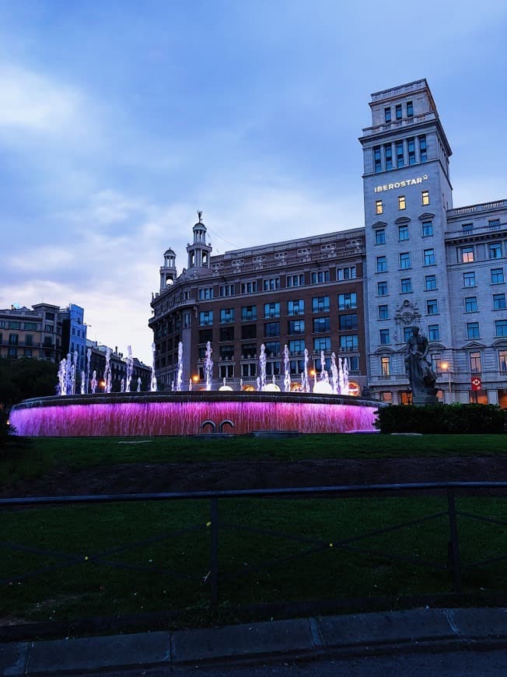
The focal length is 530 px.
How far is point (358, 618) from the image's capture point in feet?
16.1

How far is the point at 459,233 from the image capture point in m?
65.8

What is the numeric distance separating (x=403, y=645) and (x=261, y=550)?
234 centimetres

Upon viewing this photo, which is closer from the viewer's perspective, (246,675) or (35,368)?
(246,675)

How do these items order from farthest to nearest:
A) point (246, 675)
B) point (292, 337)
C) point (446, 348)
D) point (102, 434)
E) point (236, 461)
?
point (292, 337) → point (446, 348) → point (102, 434) → point (236, 461) → point (246, 675)

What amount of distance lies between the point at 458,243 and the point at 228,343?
34.8 m

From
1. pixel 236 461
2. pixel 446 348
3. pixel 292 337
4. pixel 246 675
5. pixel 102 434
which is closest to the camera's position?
pixel 246 675

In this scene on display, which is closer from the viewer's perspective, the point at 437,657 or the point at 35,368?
the point at 437,657

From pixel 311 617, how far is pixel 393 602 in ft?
2.89

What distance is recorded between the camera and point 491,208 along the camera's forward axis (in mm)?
65625

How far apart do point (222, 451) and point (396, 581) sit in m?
8.85

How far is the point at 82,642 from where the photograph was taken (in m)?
4.49

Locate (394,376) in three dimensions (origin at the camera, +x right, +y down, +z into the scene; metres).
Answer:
(17.24, 4.61, 64.62)

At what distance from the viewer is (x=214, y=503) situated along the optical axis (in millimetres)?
5242

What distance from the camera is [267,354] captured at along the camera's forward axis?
251 ft

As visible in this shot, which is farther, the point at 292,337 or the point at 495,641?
the point at 292,337

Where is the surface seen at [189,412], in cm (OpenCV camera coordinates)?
(-292, 339, 2412)

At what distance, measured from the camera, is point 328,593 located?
5348 millimetres

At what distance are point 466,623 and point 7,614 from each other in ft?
14.0

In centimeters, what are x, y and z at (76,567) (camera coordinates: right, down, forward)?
(-210, 272, 628)

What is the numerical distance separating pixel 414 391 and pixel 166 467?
1755 cm

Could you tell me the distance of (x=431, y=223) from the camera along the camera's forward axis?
66562 mm

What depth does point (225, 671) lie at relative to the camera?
4.28 metres
